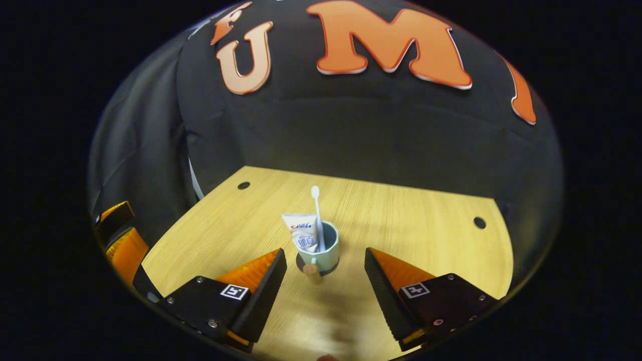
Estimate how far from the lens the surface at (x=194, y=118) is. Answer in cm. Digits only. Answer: 48.5
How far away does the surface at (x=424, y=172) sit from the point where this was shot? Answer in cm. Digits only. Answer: 40.9
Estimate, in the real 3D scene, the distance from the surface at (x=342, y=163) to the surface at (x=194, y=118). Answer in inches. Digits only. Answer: 26.9
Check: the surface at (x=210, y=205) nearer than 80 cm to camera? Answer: yes
